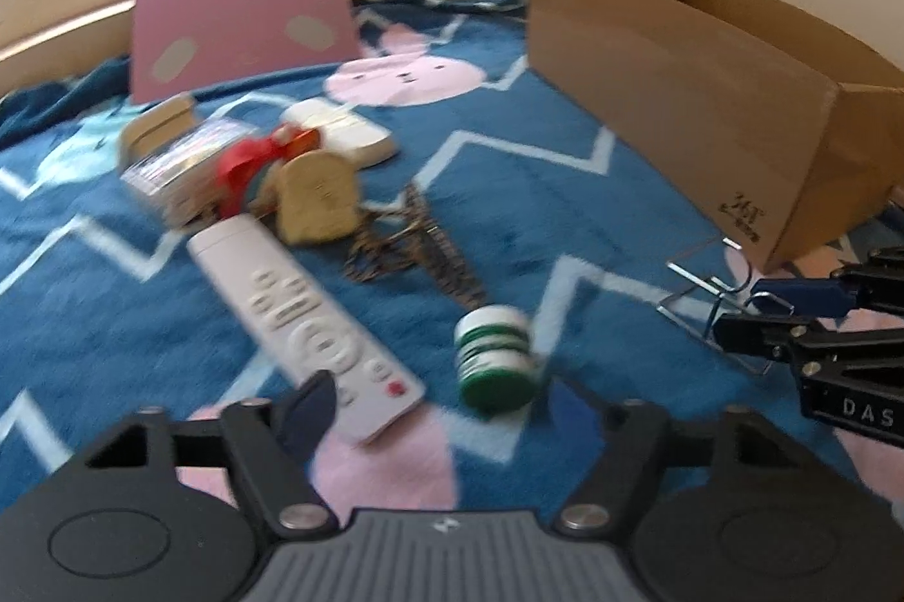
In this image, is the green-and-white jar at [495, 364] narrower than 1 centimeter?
no
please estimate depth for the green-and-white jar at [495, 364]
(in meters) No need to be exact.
0.17
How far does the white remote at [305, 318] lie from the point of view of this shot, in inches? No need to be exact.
8
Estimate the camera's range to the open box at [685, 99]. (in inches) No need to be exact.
11
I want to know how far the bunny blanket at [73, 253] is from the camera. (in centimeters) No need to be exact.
25
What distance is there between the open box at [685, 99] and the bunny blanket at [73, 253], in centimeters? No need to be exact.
42
